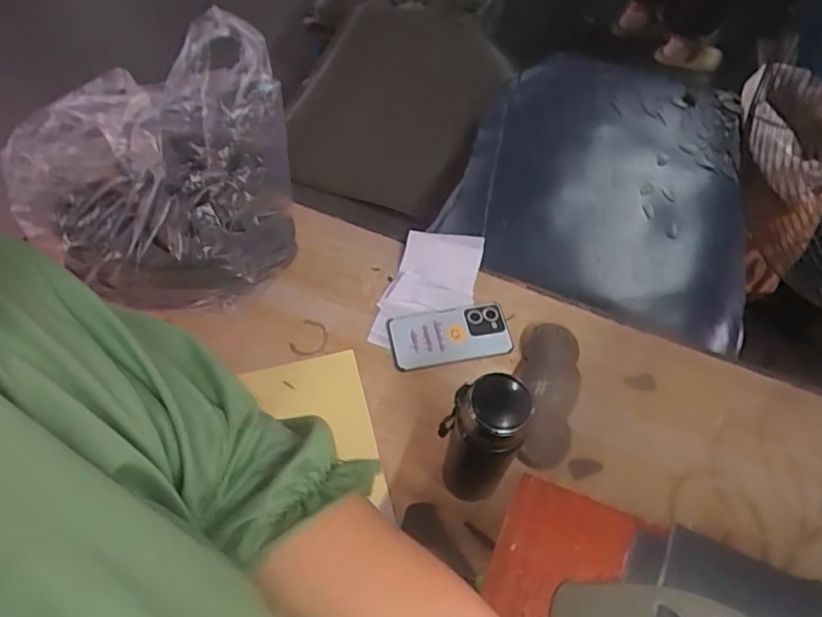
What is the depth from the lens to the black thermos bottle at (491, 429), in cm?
64.6
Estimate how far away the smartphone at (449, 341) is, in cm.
81.7
